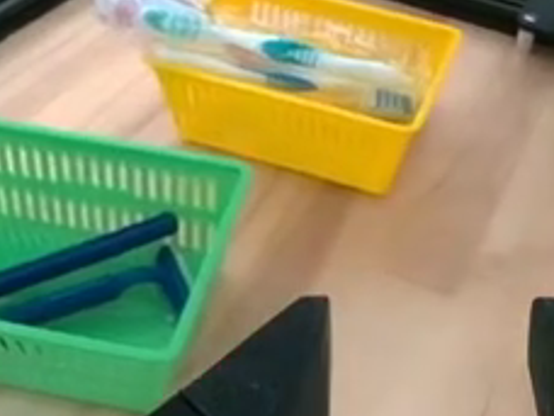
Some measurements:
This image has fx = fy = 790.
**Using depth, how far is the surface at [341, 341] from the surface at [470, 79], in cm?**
24.4 centimetres.

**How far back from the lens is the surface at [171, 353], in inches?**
11.1 inches.

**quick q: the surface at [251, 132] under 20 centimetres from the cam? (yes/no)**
No.

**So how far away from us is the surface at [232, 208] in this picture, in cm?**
33.9 centimetres.

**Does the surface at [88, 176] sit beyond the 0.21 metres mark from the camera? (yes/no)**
Yes.

